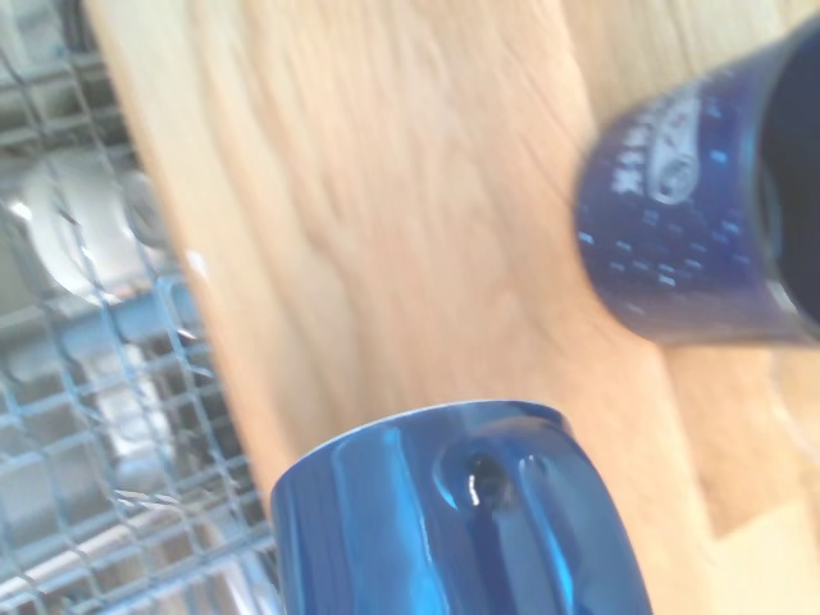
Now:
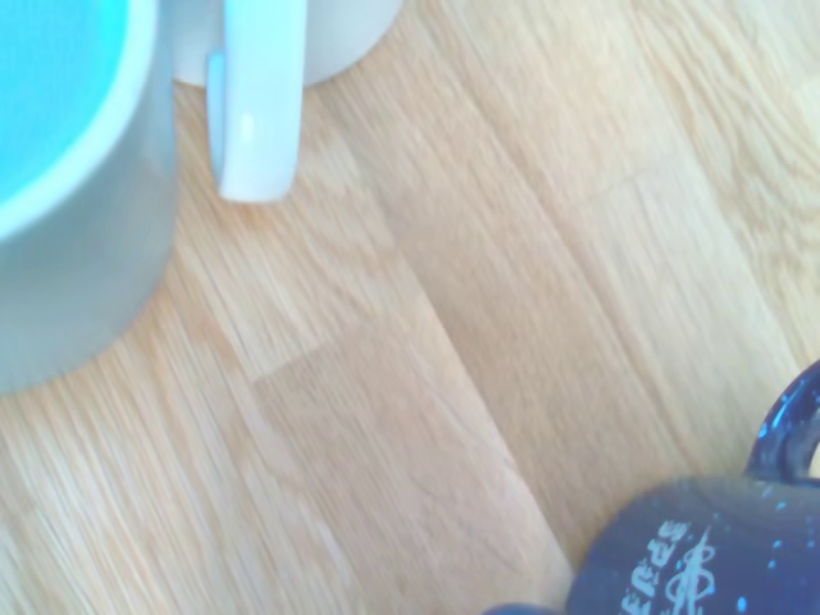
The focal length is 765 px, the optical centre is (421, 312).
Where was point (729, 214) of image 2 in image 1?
out of view
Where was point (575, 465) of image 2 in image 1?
[615, 68]
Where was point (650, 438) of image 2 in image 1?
[672, 69]
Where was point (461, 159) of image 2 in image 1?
out of view
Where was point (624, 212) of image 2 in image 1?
out of view
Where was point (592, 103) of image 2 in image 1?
out of view
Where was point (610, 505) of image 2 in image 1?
[634, 104]
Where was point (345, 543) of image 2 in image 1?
[450, 58]
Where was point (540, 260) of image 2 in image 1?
out of view
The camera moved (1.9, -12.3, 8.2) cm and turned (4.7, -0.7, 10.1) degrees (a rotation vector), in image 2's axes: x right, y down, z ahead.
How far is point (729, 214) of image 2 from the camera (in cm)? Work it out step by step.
In image 1: out of view, so can't triangulate
Depth by eye ≈ 24.9 cm
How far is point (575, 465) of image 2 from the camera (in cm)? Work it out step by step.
In image 1: (615, 68)
Lens distortion: small
Without the rotation = (615, 68) rotated by (-4.7, 0.7, -10.1) degrees = (581, 105)
Disparity in y = 105 - 465 = -360 px
Pixels from centre = 105 - 312 = -207 px
Depth = (focal length * move down - pixels from centre * move ahead) / disparity = (765 * (-12.3) - (-207) * 8.2) / (-360) = (-9409.5 - (-1697.4)) / (-360) = -7712.1 / (-360) = 21.4 cm
